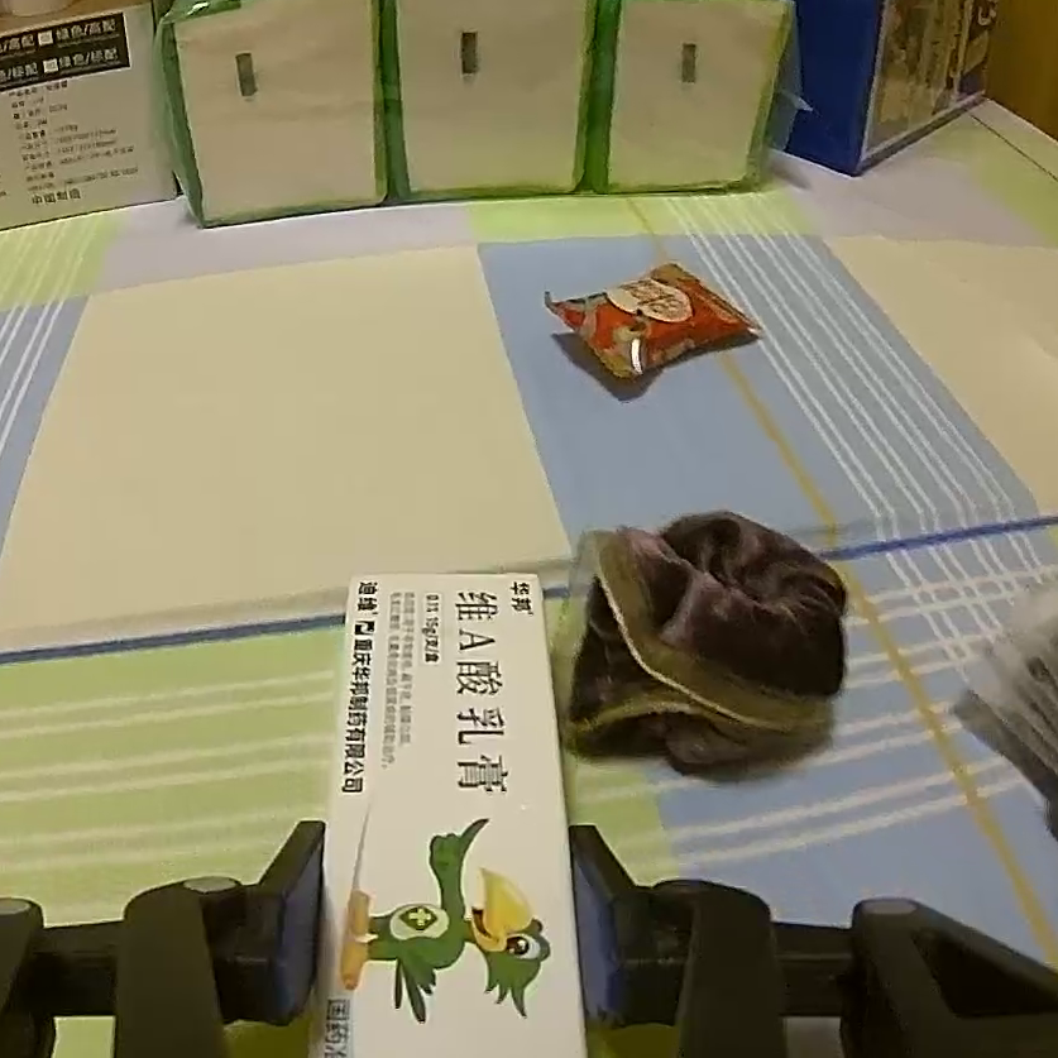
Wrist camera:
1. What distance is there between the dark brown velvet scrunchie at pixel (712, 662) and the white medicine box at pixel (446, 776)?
5.5 centimeters
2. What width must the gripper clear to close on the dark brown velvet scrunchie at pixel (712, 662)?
5.4 centimeters
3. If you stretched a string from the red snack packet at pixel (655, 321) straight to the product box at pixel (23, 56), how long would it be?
27.4 centimeters
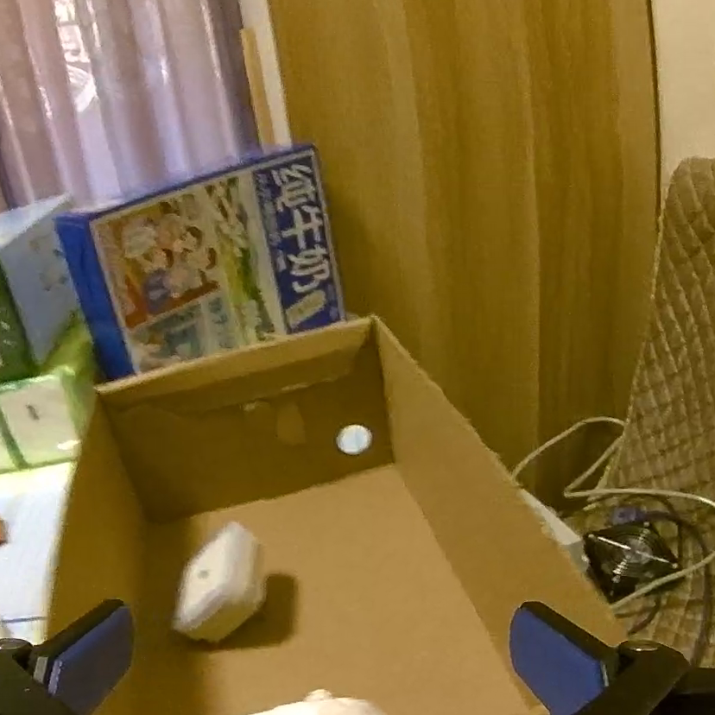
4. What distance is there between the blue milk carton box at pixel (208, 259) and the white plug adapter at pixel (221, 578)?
36.4 centimeters
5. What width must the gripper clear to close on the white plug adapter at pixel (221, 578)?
7.4 centimeters
